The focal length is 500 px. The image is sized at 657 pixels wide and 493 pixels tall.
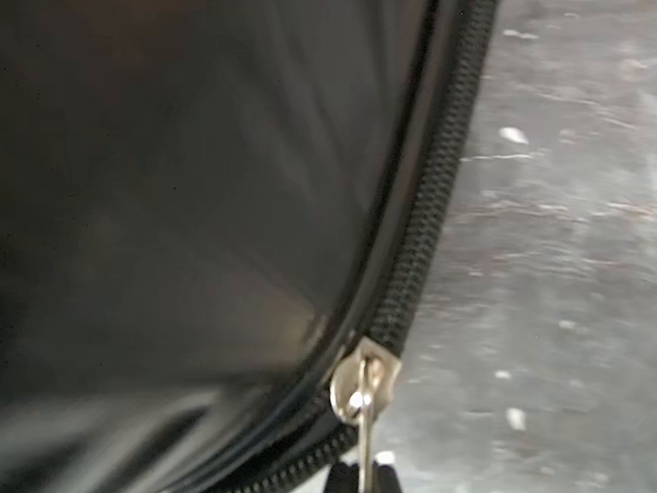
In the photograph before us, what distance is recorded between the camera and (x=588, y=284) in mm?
188

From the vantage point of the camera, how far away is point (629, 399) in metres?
0.179

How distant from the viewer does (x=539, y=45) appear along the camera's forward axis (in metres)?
0.208

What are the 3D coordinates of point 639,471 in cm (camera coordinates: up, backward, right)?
(-7.4, -17.5, 11.1)

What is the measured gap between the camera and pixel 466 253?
19.7 centimetres

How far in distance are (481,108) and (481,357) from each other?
9.7 cm

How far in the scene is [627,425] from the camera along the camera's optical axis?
17.8 cm

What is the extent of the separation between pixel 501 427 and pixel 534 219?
2.95 inches

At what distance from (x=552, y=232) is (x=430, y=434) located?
0.087 metres

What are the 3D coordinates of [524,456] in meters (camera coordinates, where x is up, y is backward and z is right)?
(-0.070, -0.182, 0.072)

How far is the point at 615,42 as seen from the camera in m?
0.202

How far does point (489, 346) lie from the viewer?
19.0 centimetres

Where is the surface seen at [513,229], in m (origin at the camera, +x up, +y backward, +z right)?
(0.007, -0.196, 0.075)

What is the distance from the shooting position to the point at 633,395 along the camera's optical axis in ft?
0.588

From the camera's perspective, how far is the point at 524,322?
0.622ft
